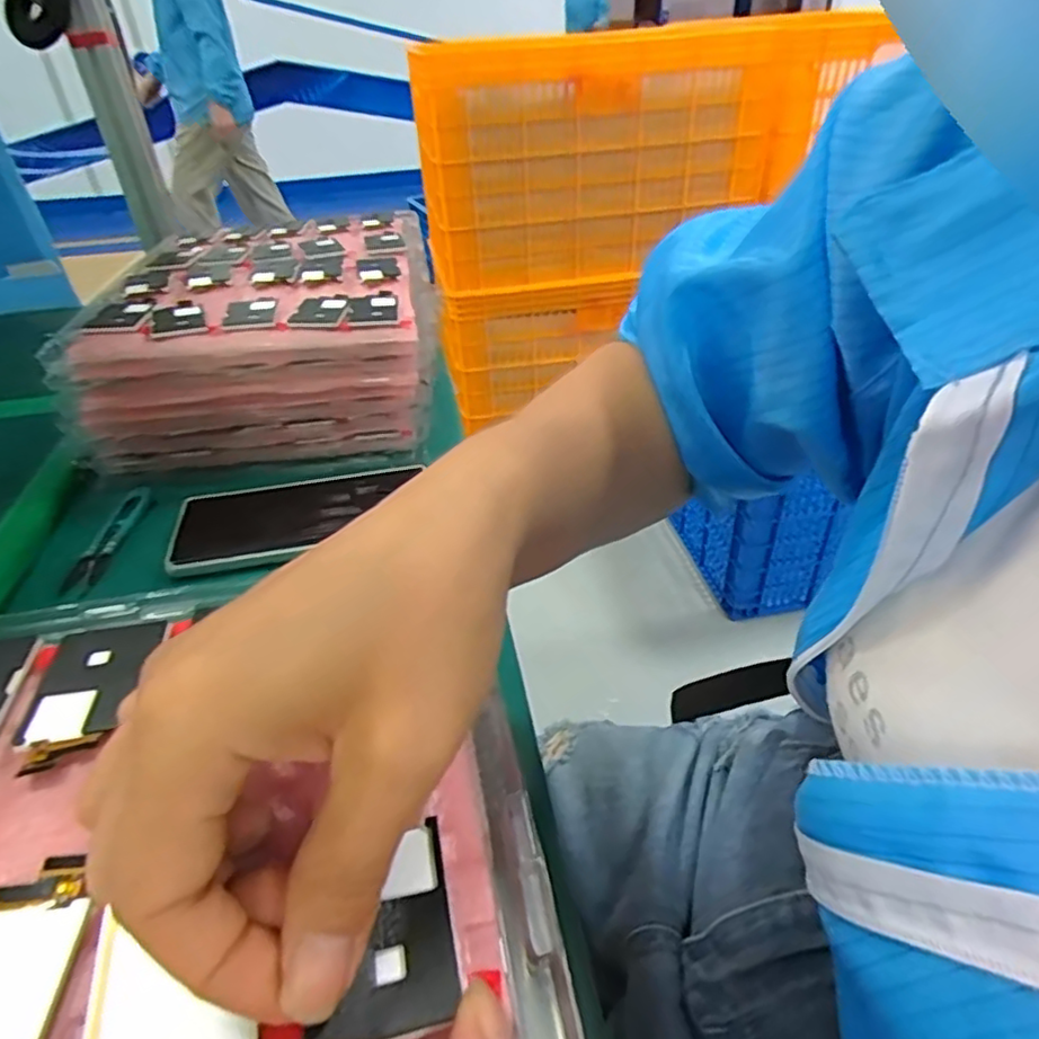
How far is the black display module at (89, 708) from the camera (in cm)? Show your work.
Edge pixels: (166, 623), (19, 774)
True size ~ 6.9 cm
Size in pixels = sqrt((166 - 19)**2 + (774 - 623)**2) = 211 px
Focal length ~ 680 px
Depth = focal length * true size / size in pixels = 680 * 6.9 / 211 = 22.2 cm
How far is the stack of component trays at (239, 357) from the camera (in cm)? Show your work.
Edge pixels: (39, 360), (436, 323)
True size ~ 34.6 cm
Size in pixels = sqrt((436 - 39)**2 + (360 - 323)**2) = 399 px
Depth = focal length * true size / size in pixels = 680 * 34.6 / 399 = 59.0 cm
